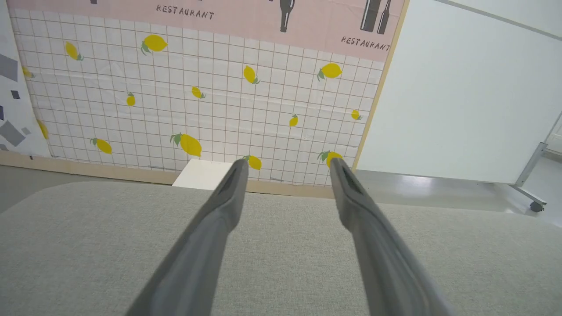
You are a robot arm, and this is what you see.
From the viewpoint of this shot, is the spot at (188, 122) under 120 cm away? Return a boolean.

True

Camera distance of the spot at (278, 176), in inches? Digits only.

36.4

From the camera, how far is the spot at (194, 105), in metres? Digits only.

0.778

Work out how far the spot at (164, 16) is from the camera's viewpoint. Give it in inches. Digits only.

25.6

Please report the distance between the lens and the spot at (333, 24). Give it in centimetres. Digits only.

68.9

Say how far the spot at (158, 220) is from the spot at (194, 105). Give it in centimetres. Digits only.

56.4

